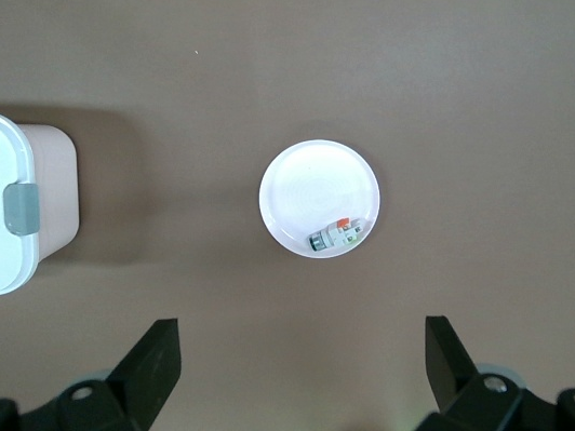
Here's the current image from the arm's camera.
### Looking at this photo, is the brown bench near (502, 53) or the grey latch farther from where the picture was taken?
the brown bench

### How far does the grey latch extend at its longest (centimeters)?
approx. 6.7 centimetres

